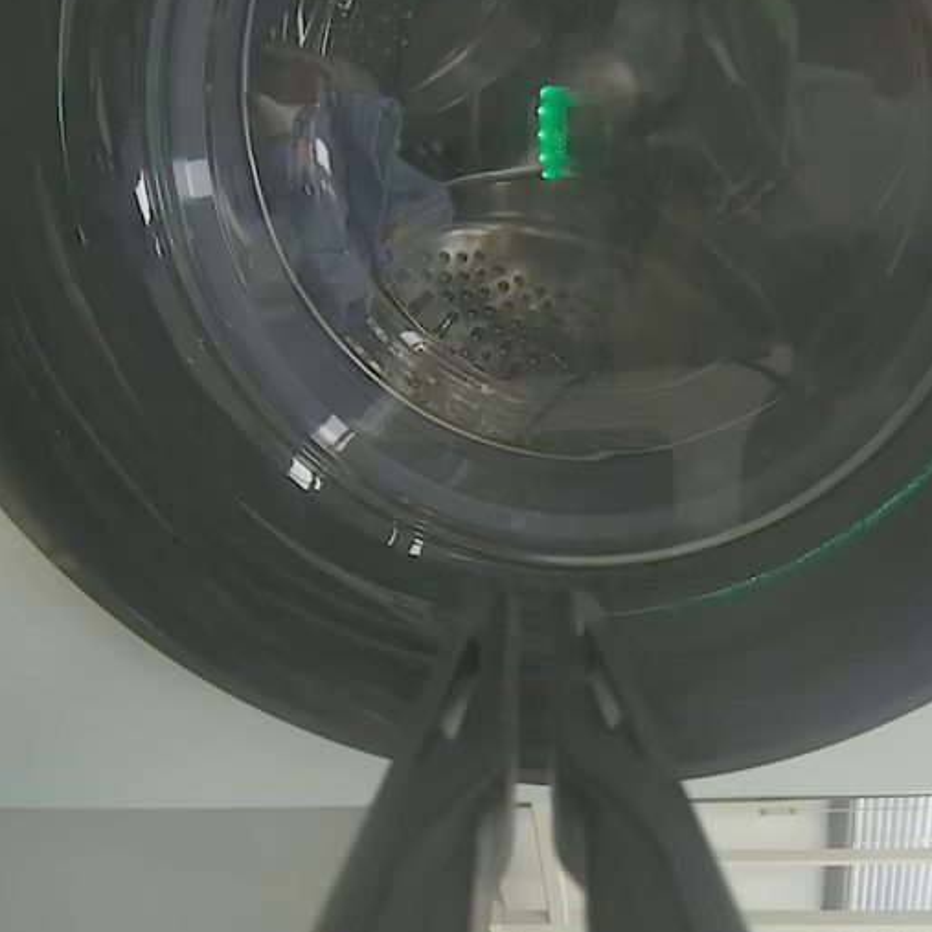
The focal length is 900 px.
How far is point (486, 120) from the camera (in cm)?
36.0
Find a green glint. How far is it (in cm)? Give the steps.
Position in the image: (550, 90)
Opposite edges: (552, 179), (555, 85)
Size in the image = sqrt((555 - 552)^2 + (179 - 85)^2) = 94 px
Real size: about 3.5 cm
Distance from the camera = focal length * real size / size in the image = 900 * 3.5 / 94 = 33.5 cm
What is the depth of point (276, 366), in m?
0.386
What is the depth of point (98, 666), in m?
0.427
